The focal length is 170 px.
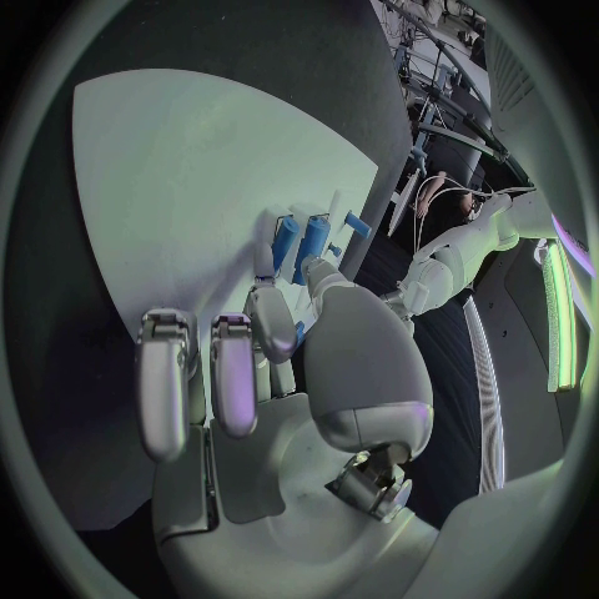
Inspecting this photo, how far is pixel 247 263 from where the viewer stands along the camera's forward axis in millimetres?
139

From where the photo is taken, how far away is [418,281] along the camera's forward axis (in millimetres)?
308

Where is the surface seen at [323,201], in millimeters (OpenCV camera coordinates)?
(33, -89, 179)

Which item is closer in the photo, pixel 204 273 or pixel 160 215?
pixel 160 215

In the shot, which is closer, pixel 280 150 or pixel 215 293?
pixel 280 150

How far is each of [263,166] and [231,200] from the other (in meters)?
0.03

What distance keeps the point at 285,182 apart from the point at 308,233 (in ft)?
0.14

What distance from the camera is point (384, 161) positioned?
0.29 m

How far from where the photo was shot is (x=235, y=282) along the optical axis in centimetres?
13.8

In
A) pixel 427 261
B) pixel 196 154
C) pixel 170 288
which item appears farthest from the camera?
pixel 427 261

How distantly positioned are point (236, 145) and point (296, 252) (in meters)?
0.10

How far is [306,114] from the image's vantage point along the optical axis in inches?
3.90

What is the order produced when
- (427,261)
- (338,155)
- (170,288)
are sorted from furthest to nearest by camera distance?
(427,261) > (338,155) > (170,288)

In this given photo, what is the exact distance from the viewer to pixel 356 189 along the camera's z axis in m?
0.23

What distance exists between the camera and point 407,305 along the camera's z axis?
0.31 metres

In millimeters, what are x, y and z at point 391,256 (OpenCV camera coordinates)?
(1220, -427, 1900)

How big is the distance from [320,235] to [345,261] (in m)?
0.30

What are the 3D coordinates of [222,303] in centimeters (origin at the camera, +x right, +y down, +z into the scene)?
(-6.3, 0.4, 13.9)

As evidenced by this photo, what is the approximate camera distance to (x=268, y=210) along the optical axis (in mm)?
124

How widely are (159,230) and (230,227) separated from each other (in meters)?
0.05

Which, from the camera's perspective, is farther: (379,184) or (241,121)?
(379,184)

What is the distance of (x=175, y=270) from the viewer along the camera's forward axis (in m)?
0.09

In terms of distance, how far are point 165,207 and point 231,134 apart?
1.90 inches
